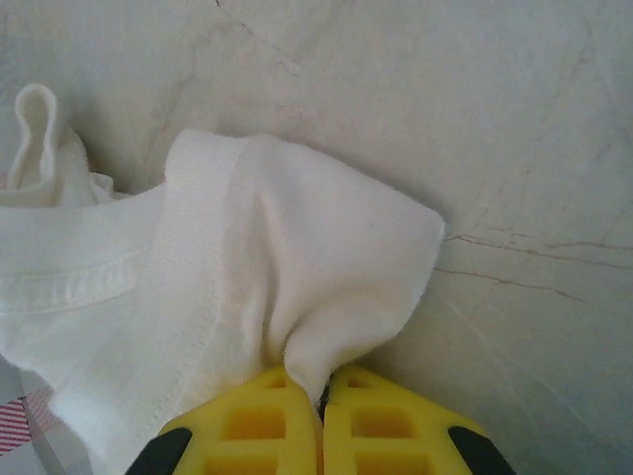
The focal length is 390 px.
Please report the distance between the lens and the hemmed shirt fabric seen at (297, 246). I need it in m. No need to be exact. 0.08 metres
farther from camera: the point at (172, 79) or the point at (412, 175)? the point at (172, 79)
distance camera the point at (258, 347)
I need it in m. No need to be exact. 0.09 metres
If you stretched a string from the point at (333, 23) straight to the hemmed shirt fabric seen at (297, 246), how long would it be in m? No need to be exact. 0.04 metres
what is distance between the point at (412, 175) and the point at (258, 347)
I need it in m. No need to be exact. 0.05 metres
Need depth of the point at (345, 383) from the camera. I need it in m. No need to be exact. 0.08 metres
Guess how far the point at (335, 77) is from the lens. I need it in m. No need to be exact. 0.08 metres
